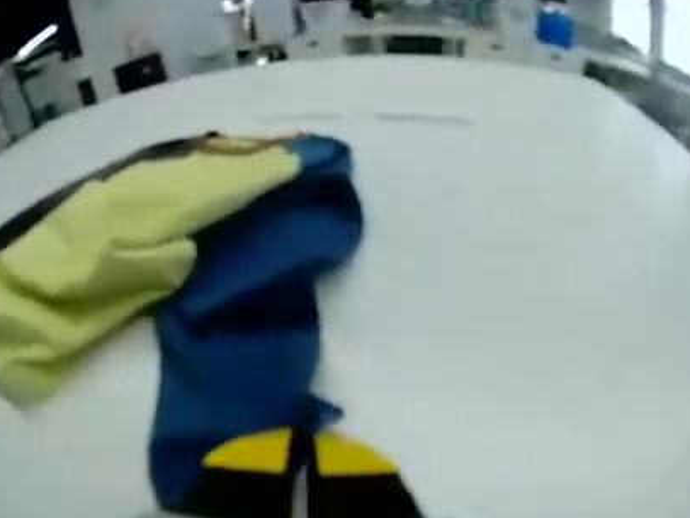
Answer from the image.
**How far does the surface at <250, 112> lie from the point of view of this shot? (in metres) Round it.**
0.53

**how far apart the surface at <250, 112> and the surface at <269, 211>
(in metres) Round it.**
0.36

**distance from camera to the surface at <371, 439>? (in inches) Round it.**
5

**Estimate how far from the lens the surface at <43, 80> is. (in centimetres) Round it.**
341

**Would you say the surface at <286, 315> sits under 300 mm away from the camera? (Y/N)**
Y

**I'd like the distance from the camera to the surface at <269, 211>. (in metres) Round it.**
0.25

